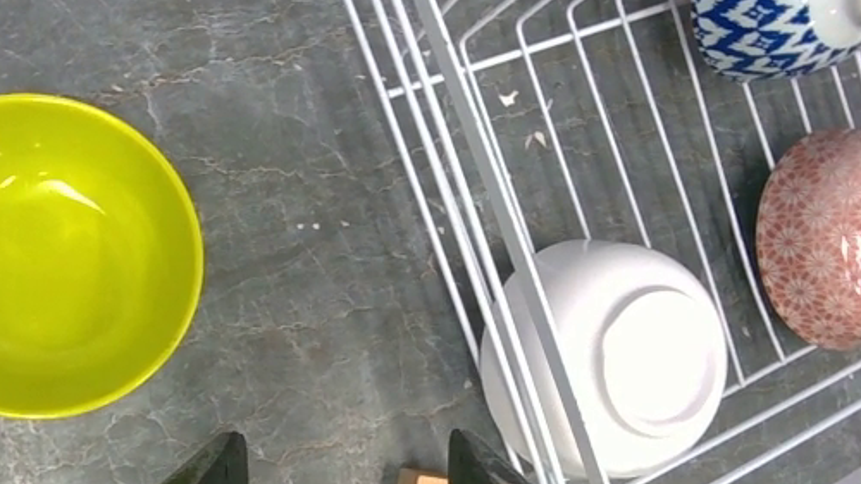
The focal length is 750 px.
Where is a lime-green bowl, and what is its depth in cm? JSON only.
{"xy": [28, 254], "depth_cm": 29.5}
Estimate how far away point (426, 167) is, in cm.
35.3
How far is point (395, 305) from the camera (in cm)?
34.8
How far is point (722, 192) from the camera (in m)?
0.402
